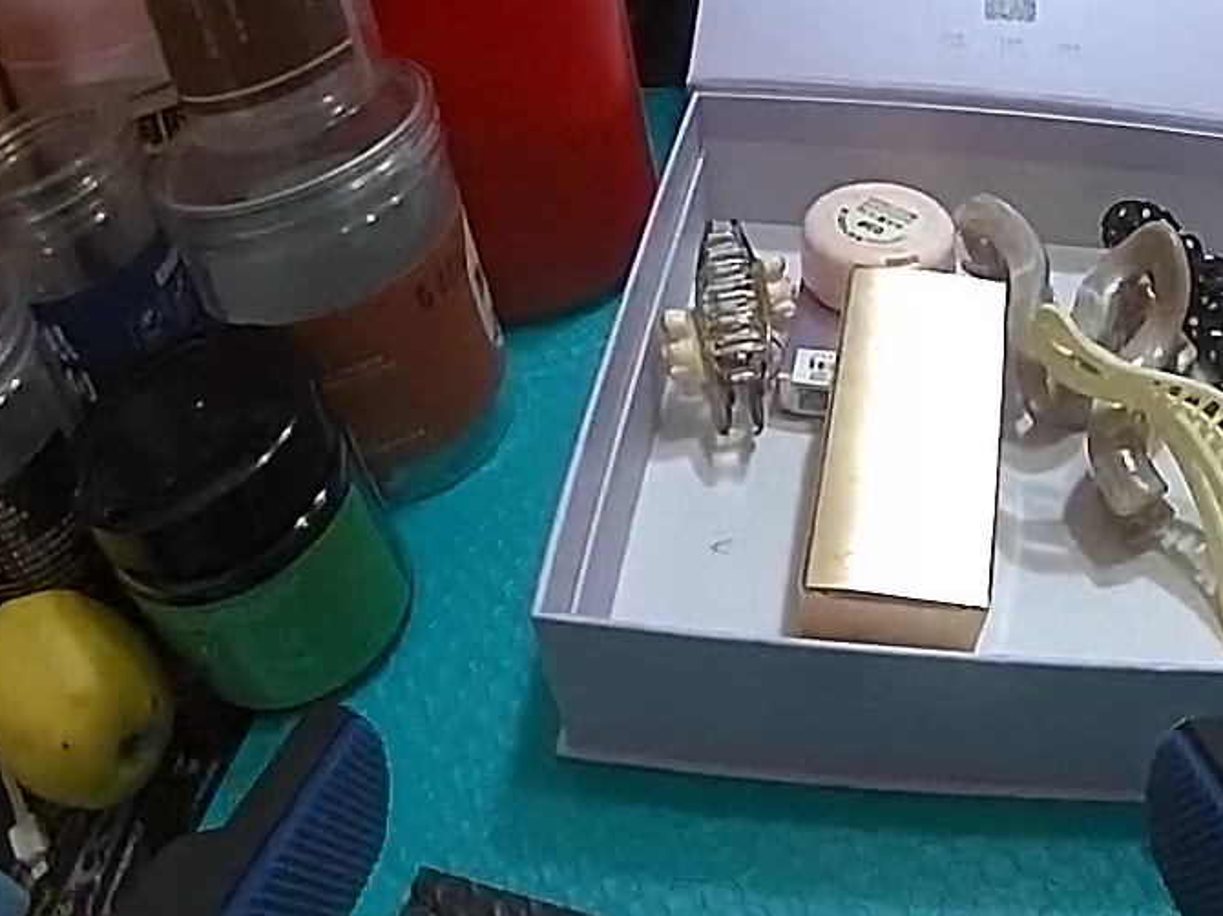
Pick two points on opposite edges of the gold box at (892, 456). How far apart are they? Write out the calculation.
Actual size ~ 4.4 cm
Edge pixels: (823, 445), (998, 475)
Size in pixels = sqrt((998 - 823)**2 + (475 - 445)**2) = 178 px
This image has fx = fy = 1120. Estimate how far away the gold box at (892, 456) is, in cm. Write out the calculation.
Distance from the camera = focal length * actual size / size in pixels = 1120 * 4.4 / 178 = 27.7 cm
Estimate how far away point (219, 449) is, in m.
0.23
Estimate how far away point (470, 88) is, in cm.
31.4
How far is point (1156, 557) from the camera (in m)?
0.30
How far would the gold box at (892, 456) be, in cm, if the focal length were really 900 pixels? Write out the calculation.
Distance from the camera = focal length * actual size / size in pixels = 900 * 4.4 / 178 = 22.2 cm
